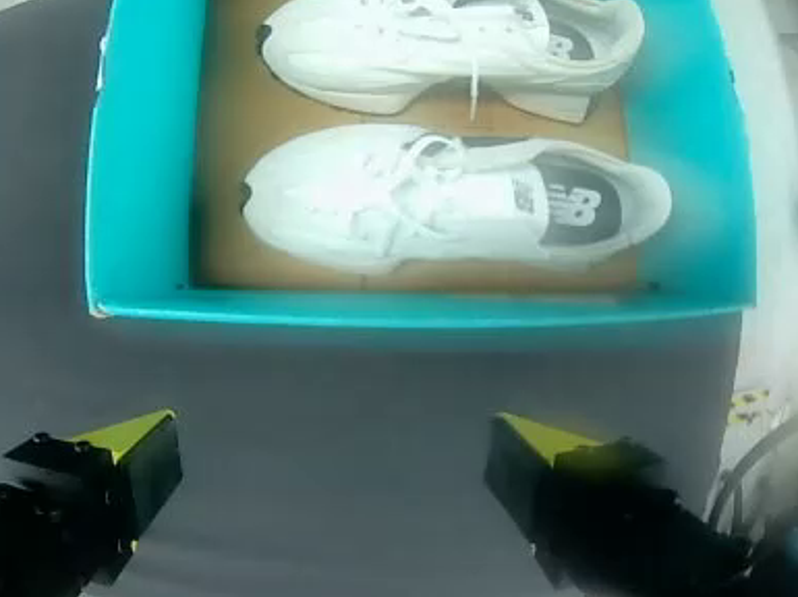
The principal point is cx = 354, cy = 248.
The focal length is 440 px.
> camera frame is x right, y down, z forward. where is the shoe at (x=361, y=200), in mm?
12, -35, 255
